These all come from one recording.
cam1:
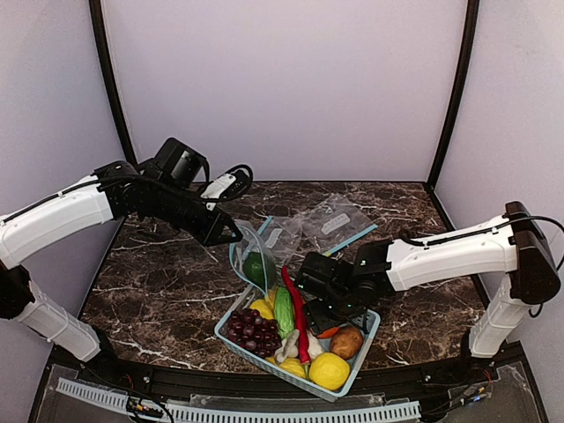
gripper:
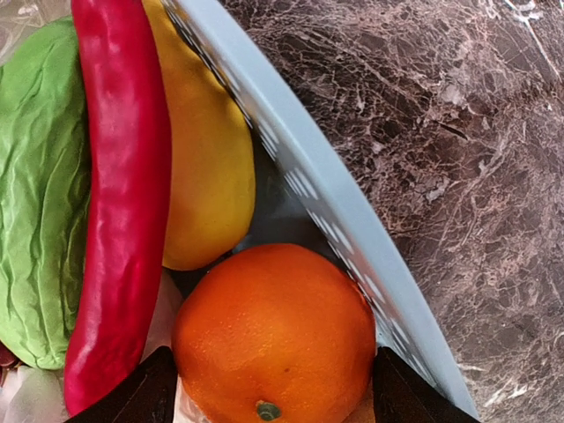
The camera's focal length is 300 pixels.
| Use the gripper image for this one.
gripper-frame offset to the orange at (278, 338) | right by 0 cm, up by 2 cm, back by 1 cm |
